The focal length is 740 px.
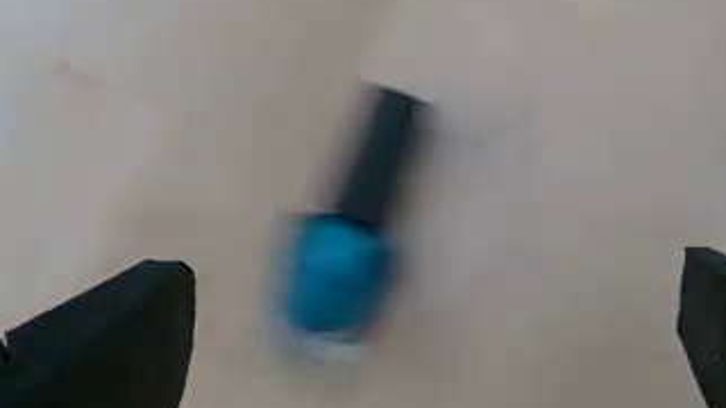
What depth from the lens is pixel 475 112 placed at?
17.9 cm

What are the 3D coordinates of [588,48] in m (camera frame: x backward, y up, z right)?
(-0.174, 0.038, 0.054)

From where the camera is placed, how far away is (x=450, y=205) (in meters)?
0.178

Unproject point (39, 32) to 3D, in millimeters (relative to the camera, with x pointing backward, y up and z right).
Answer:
(-222, 53, -99)

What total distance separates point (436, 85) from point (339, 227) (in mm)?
45

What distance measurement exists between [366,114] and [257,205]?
0.040m

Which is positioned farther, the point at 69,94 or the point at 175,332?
the point at 69,94

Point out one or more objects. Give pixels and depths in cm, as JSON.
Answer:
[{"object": "teal bottle", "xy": [341, 264], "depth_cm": 16.7}]

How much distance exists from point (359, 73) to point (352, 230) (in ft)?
0.148

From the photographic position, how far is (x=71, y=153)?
211mm

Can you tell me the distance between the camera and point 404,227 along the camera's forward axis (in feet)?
0.590

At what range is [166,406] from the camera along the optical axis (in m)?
0.096

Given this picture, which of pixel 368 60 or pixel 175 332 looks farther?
pixel 368 60

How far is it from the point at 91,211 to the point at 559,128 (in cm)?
12.8

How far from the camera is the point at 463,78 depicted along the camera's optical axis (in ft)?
0.597

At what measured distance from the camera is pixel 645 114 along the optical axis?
168mm

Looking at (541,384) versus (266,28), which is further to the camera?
(266,28)

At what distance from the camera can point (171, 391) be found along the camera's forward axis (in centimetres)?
9.7
